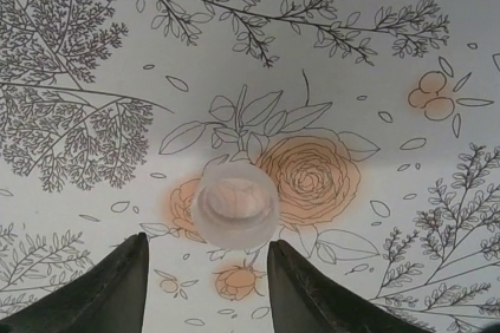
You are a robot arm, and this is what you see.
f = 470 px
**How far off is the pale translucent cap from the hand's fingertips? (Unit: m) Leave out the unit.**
0.037

